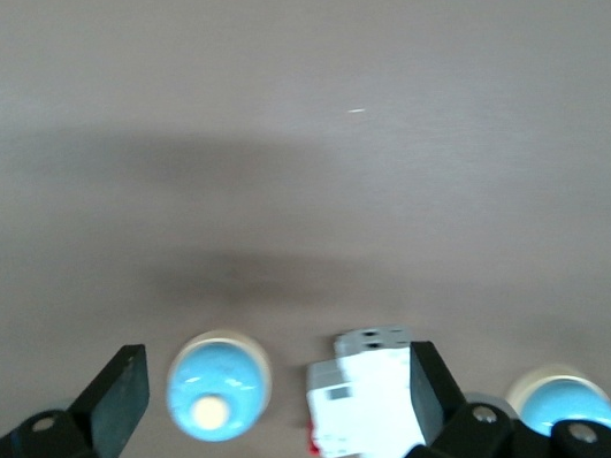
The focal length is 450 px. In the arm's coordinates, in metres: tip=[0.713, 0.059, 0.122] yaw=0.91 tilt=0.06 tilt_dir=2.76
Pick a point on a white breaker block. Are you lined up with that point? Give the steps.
White breaker block: at (363, 405)
Going straight down, the gripper lands at: (292, 268)
Offset right in the image ≈ 0.042 m
Offset up in the image ≈ -0.075 m
Image right, in the arm's axes = (cos(yaw), sin(yaw)) = (cos(0.91), sin(0.91)) = (0.614, 0.790)
Image up, in the arm's axes = (-sin(yaw), cos(yaw)) = (-0.790, 0.614)
Move = offset right * image right + offset up * image up = 0.042 * (0.614, 0.790) + (-0.075) * (-0.790, 0.614) = (0.085, -0.013) m
New position = tip + move = (0.713, 0.059) + (0.085, -0.013) = (0.798, 0.046) m
Length of the move = sqrt(0.085^2 + (-0.013)^2) = 0.086 m
Lined up (within 0.02 m)? 0.086 >= 0.02, so no
